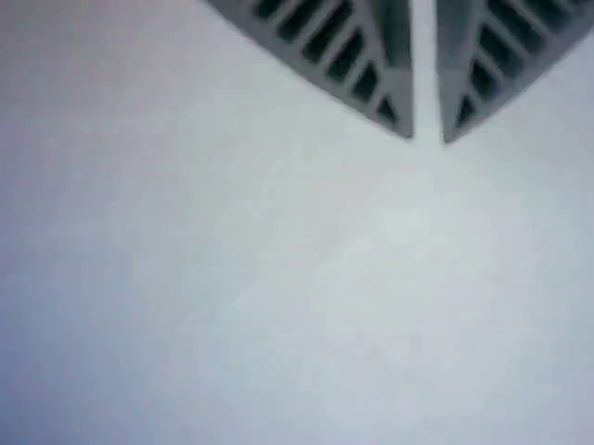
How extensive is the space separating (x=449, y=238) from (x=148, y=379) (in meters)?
0.129

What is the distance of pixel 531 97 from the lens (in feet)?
0.635

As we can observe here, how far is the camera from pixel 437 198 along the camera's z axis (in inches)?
7.01

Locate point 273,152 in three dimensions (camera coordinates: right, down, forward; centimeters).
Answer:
(-0.6, -2.8, 18.2)

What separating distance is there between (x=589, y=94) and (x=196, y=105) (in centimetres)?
18.1

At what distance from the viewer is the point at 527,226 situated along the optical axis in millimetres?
176

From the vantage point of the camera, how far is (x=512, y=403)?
0.156 meters

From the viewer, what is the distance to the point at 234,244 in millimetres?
169

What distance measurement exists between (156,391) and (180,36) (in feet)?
0.504

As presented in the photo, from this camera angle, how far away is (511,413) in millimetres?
154

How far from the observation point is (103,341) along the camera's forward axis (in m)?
0.156

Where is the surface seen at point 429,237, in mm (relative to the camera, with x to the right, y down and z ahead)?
(58, 8, 173)

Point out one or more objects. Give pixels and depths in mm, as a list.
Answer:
- paper (278,305): 163 mm

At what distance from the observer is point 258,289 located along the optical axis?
0.164m

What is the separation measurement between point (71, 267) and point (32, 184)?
40mm
